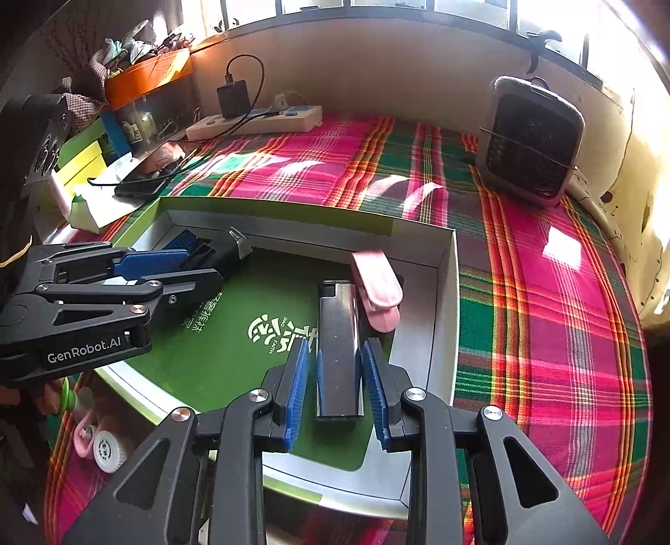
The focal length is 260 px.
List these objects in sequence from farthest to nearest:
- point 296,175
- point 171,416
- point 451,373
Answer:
point 296,175
point 451,373
point 171,416

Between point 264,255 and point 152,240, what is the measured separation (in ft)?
0.390

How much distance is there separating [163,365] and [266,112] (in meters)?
0.405

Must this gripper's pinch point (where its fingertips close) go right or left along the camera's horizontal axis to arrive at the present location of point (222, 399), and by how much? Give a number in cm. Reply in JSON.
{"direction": "left", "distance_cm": 6.0}

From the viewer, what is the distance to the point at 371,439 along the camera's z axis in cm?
10.6

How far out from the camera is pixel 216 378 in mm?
127

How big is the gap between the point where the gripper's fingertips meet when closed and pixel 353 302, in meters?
0.029

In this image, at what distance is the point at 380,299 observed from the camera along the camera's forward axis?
0.124 meters

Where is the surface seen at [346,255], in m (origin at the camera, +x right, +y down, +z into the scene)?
(0.009, -0.018, 0.172)

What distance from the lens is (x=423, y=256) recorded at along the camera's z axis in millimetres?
161

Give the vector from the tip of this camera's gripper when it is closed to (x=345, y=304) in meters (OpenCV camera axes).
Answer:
(0.005, -0.024, 0.012)

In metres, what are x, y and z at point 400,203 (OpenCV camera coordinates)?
(0.060, -0.069, 0.217)

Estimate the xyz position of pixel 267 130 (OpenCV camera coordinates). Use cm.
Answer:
(-10.4, -23.8, 34.8)

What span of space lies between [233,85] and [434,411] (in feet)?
1.600

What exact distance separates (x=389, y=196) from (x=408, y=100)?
0.924 feet

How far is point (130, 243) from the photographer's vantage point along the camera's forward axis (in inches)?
6.60

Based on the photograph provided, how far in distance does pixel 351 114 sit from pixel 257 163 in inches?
9.18

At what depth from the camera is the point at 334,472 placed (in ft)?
0.316

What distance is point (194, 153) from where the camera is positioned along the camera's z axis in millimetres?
328

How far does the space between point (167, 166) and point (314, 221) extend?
283mm

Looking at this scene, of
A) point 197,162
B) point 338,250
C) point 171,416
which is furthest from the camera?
point 197,162

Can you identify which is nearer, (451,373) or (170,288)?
(451,373)

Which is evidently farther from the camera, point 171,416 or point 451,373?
point 451,373

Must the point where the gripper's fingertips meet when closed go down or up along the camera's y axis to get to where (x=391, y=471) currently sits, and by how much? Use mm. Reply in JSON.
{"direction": "down", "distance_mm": 53}

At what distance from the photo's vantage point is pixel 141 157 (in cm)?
40.0

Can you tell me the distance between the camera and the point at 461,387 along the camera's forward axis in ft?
0.390
